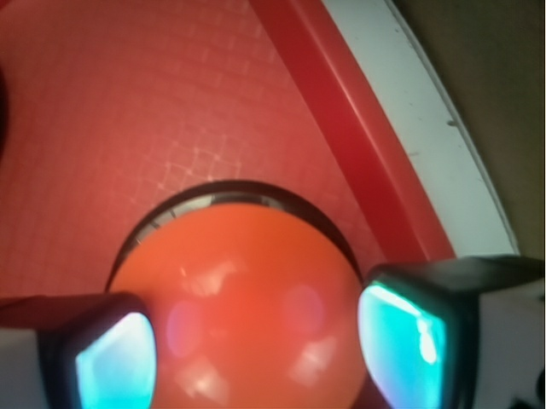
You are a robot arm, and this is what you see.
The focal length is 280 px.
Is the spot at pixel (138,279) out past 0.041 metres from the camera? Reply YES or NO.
YES.
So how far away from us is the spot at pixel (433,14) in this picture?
10.4 centimetres.
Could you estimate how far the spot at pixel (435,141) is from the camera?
11.6 centimetres.
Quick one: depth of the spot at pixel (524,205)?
10.6 centimetres.
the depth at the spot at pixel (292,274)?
7.1 centimetres.
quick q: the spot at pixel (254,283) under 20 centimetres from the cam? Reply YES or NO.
YES.
